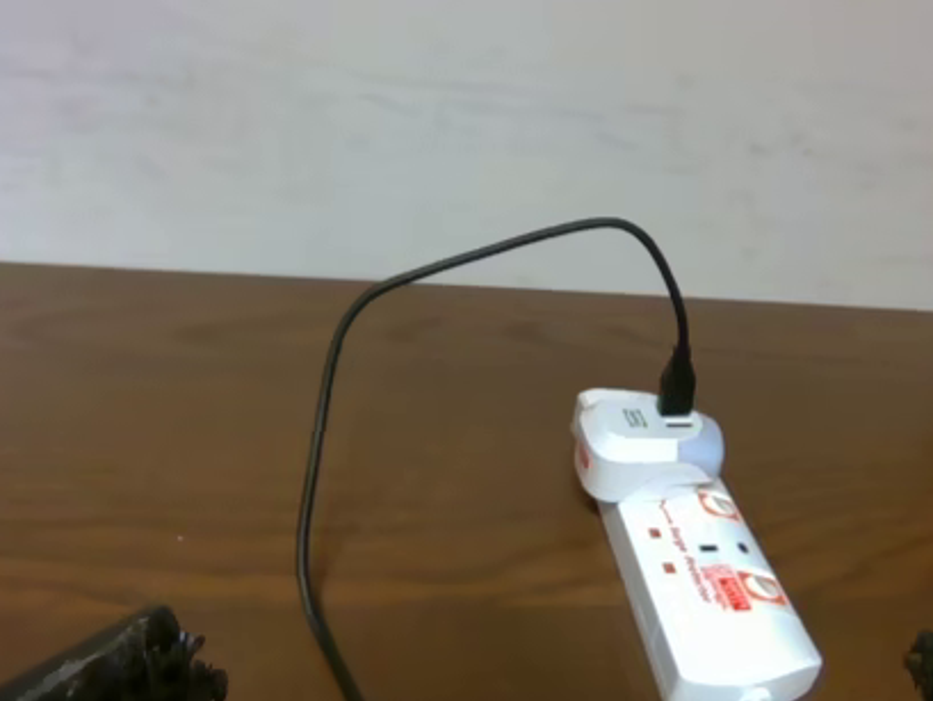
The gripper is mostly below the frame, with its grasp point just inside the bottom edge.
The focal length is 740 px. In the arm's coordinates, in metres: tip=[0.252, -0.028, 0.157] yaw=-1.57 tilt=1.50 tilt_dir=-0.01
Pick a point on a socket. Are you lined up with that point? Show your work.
Socket: pixel (708, 578)
Where the gripper would land if lowered straight down: below the image
Offset right in the image: about 0.082 m
Offset up in the image: about 0.176 m
Image right, in the arm's axes = (cos(yaw), sin(yaw)) = (cos(-1.57), sin(-1.57)) = (0.001, -1.000)
Image up, in the arm's axes = (-sin(yaw), cos(yaw)) = (1.000, 0.001)
Move = offset right * image right + offset up * image up = 0.082 * (0.001, -1.000) + 0.176 * (1.000, 0.001) = (0.176, -0.082) m
Goal = tip + move = (0.252, -0.028) + (0.176, -0.082) = (0.428, -0.110) m
Length of the move = sqrt(0.176^2 + (-0.082)^2) = 0.194 m
Lined up (within 0.02 m)? 0.194 >= 0.02, so no
